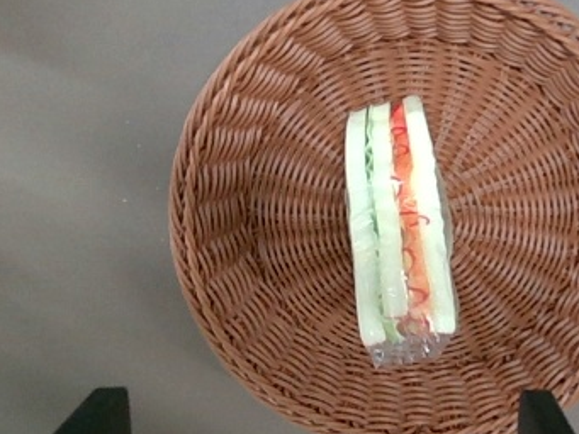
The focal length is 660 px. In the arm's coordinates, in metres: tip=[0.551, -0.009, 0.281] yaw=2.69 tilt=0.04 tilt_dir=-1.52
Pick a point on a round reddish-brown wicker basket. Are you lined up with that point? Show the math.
Round reddish-brown wicker basket: at (255, 280)
Spot straight below the gripper: (360, 244)
Gap right in the image ≈ -0.073 m
Gap up in the image ≈ -0.042 m
Image right, in the arm's axes = (cos(yaw), sin(yaw)) = (cos(2.69), sin(2.69)) = (-0.900, 0.436)
Image up, in the arm's axes = (-sin(yaw), cos(yaw)) = (-0.436, -0.900)
Move = gap right * image right + gap up * image up = -0.073 * (-0.900, 0.436) + (-0.042) * (-0.436, -0.900) = (0.084, 0.006) m
Goal = tip + move = (0.551, -0.009) + (0.084, 0.006) = (0.635, -0.003) m
Length of the move = sqrt(0.084^2 + 0.006^2) = 0.084 m
Lined up (within 0.02 m)? 0.084 >= 0.02, so no
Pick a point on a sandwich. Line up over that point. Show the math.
Sandwich: at (403, 222)
Spot straight below the gripper: (360, 244)
Gap right in the image ≈ 0.023 m
Gap up in the image ≈ 0.010 m
Image right, in the arm's axes = (cos(yaw), sin(yaw)) = (cos(2.69), sin(2.69)) = (-0.900, 0.436)
Image up, in the arm's axes = (-sin(yaw), cos(yaw)) = (-0.436, -0.900)
Move = gap right * image right + gap up * image up = 0.023 * (-0.900, 0.436) + 0.010 * (-0.436, -0.900) = (-0.025, 0.001) m
Goal = tip + move = (0.551, -0.009) + (-0.025, 0.001) = (0.526, -0.008) m
Length of the move = sqrt((-0.025)^2 + 0.001^2) = 0.025 m
Lined up before moving (within 0.02 m)? 0.025 >= 0.02, so no
